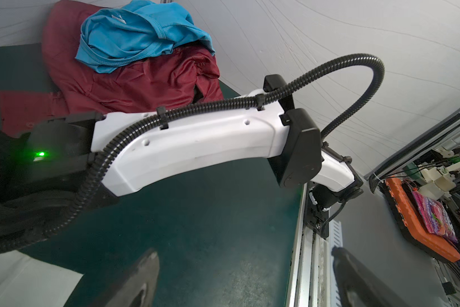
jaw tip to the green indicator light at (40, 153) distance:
0.168 m
